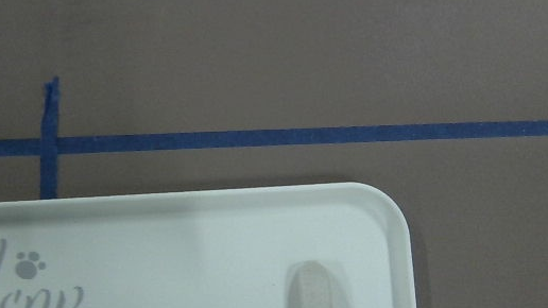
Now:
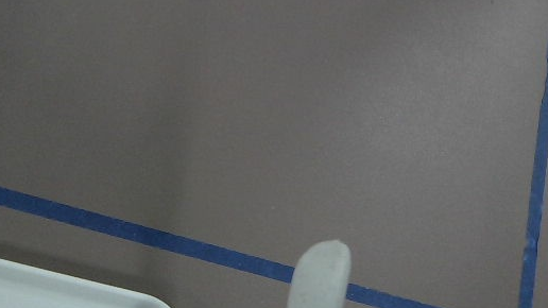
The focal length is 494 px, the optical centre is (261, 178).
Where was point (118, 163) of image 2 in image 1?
[274, 79]
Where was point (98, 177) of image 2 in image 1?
[262, 97]
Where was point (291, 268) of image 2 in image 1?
[462, 123]
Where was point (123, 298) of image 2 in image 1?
[329, 193]
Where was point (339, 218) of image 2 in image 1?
[488, 65]
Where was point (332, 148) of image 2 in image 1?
[460, 3]
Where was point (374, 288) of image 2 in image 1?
[542, 119]
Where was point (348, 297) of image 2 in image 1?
[521, 134]
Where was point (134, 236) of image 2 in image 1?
[313, 139]
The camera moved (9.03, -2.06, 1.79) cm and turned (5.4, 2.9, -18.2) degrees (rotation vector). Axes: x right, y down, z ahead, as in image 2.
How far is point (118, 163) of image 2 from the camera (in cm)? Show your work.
Same point in image 1: (274, 79)
Lens distortion: small
With the camera's turn undone = (274, 79) rotated by (-5.4, -2.9, 18.2) degrees = (272, 131)
Shift in x = 272 - 118 = 154 px
Pixels from centre = 272 - 261 = 11 px
Depth = (focal length × move right - pixels from centre × move ahead) / shift = (494 × 9.03 - 11 × 1.79) / 154 = (4460.82 - 19.69) / 154 = 4441.13 / 154 = 28.8 cm
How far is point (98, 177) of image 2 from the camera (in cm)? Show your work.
Same point in image 1: (262, 97)
Lens distortion: small
With the camera's turn undone = (262, 97) rotated by (-5.4, -2.9, 18.2) degrees = (255, 144)
Shift in x = 255 - 98 = 157 px
Pixels from centre = 255 - 261 = -6 px
Depth = (focal length × move right - pixels from centre × move ahead) / shift = (494 × 9.03 - (-6) × 1.79) / 157 = (4460.82 - (-10.74)) / 157 = 4471.56 / 157 = 28.5 cm
